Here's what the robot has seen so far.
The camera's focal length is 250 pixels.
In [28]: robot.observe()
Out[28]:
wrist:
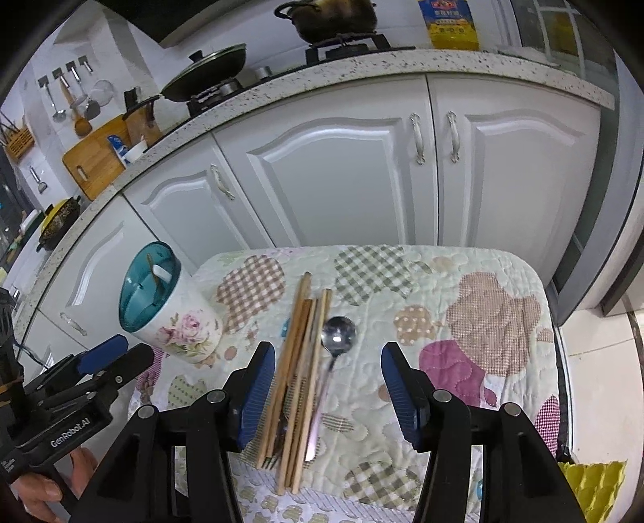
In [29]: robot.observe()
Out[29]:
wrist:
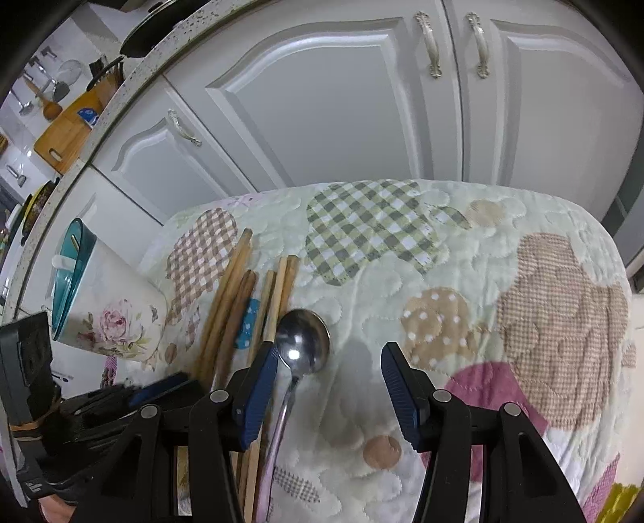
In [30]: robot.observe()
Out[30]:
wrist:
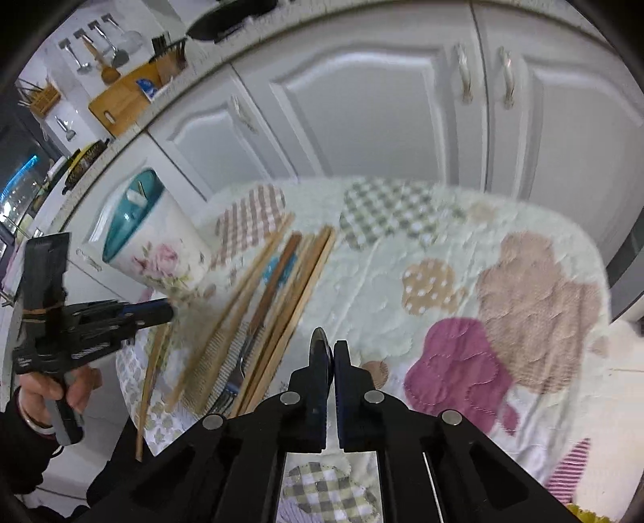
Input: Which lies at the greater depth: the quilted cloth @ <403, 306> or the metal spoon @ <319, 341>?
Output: the quilted cloth
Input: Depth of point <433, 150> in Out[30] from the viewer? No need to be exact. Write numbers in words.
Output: three hundred eighty-seven millimetres
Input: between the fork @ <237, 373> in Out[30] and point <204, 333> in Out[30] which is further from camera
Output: point <204, 333> in Out[30]
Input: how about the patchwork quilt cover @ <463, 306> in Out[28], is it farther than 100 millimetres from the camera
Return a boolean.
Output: true
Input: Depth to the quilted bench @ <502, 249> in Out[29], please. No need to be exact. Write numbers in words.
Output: one hundred thirty-three millimetres
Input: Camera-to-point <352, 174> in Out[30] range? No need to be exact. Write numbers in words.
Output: five hundred twenty-three millimetres
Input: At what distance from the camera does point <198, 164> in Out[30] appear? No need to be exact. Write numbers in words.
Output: six hundred forty-nine millimetres
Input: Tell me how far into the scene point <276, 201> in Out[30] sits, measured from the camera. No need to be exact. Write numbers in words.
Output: three hundred nine millimetres
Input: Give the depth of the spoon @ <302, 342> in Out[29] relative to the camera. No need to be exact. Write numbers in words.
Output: one hundred forty-three millimetres
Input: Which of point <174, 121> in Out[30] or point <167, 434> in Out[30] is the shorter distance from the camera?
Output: point <167, 434> in Out[30]
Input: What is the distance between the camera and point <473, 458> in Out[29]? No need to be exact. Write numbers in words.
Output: ninety-two millimetres
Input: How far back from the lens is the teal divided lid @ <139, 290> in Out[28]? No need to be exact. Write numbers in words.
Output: two hundred ninety-one millimetres
